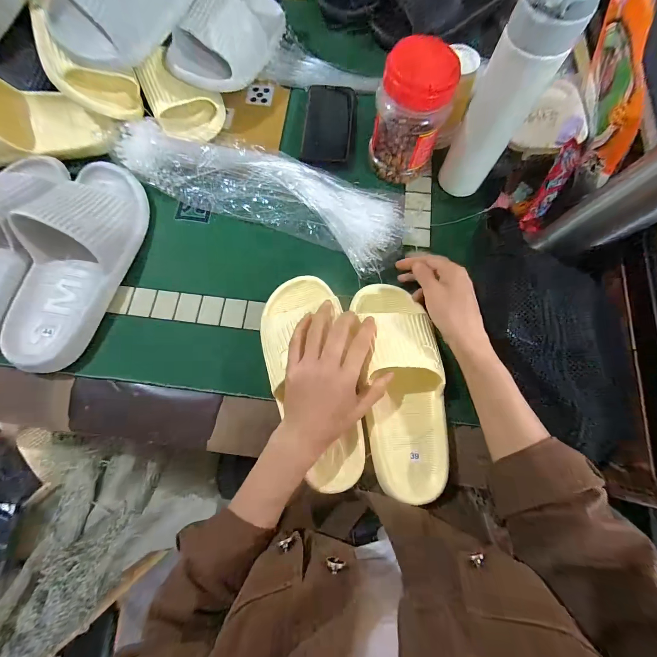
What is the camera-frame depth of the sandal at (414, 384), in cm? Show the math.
Opposite edges: (389, 284), (419, 505)
Real size parallel to the image plane ~ 25.6 cm
Size in the image = sqrt((419 - 389)**2 + (505 - 284)**2) = 223 px
Focal length ~ 290 px
Depth = focal length * real size / size in the image = 290 * 25.6 / 223 = 33.3 cm
